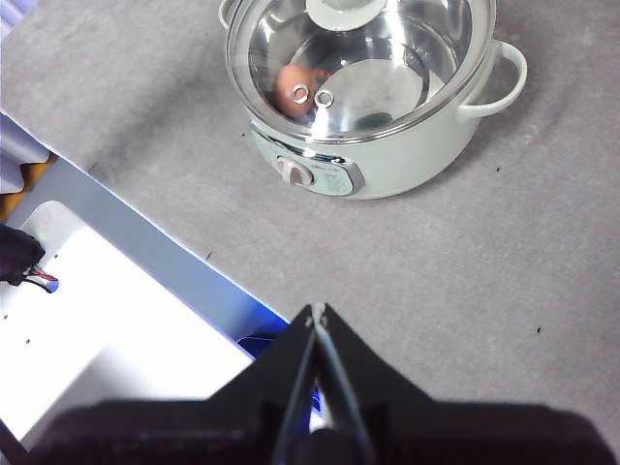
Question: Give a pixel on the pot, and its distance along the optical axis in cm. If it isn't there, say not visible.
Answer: (387, 154), 37.2 cm

